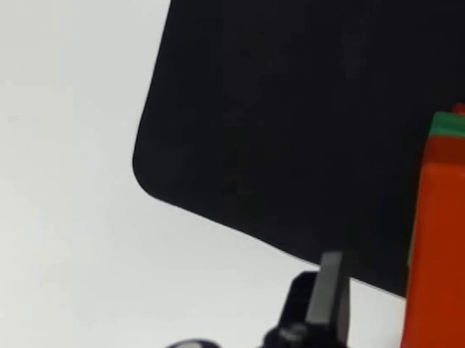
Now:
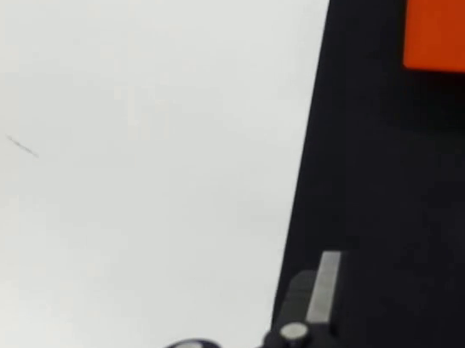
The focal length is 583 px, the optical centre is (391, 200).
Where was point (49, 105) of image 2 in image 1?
out of view
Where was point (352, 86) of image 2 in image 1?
out of view
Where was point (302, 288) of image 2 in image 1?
on the gripper
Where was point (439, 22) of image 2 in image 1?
out of view
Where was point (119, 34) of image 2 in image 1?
out of view
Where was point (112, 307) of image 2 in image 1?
out of view
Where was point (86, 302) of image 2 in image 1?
out of view
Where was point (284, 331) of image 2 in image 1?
on the gripper
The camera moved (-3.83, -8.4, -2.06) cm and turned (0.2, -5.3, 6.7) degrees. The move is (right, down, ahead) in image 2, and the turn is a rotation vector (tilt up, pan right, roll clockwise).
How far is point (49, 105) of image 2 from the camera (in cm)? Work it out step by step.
Same point in image 1: out of view, so can't triangulate
Depth: about 32.6 cm
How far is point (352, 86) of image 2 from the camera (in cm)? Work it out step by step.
Same point in image 1: out of view, so can't triangulate
Depth: about 29.5 cm
